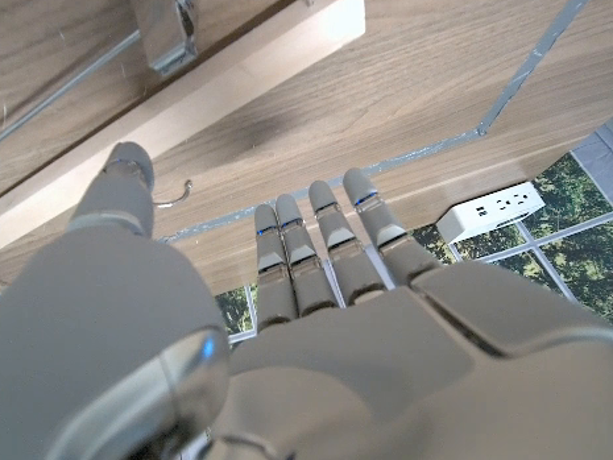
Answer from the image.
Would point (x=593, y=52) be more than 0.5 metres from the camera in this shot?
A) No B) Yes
A)
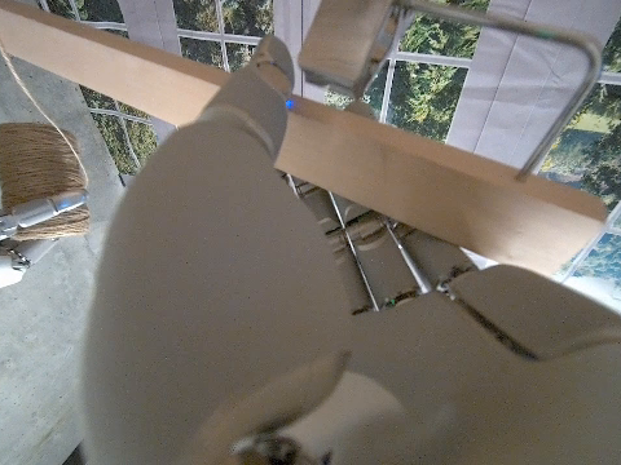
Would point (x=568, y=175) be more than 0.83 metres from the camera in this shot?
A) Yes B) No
B)
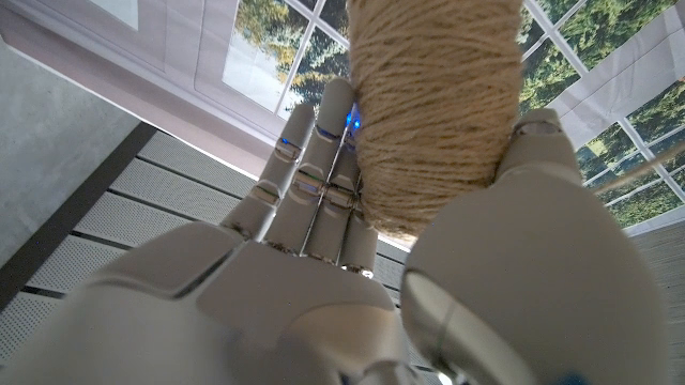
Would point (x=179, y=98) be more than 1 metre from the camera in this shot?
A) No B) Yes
A)
